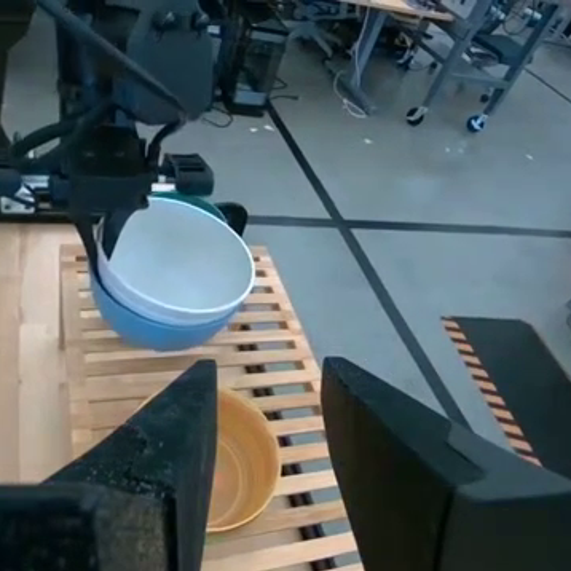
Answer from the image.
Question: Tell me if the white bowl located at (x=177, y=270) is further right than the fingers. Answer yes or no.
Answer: no

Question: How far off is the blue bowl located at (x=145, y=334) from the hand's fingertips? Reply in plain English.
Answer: The blue bowl located at (x=145, y=334) sits 33.8 centimetres from the gripper's fingertips.

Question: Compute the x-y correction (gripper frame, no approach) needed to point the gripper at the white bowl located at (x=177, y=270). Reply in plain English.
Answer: To line the gripper up with the white bowl located at (x=177, y=270) in its own frame, it should move 5.1 centimetres to the left and 10.8 centimetres down.

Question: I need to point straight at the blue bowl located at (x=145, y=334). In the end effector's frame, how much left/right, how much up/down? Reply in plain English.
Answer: To center the blue bowl located at (x=145, y=334) on the tool axis, the gripper moves 7.1 centimetres to the left and 13.3 centimetres down.

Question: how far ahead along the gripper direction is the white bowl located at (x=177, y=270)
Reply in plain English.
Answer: To be level with the white bowl located at (x=177, y=270), the gripper must still advance 39.8 centimetres.

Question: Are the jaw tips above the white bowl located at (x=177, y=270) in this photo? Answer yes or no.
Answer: No.

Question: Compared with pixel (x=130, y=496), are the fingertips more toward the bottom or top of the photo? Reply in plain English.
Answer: The fingertips are closer to the top edge than pixel (x=130, y=496).

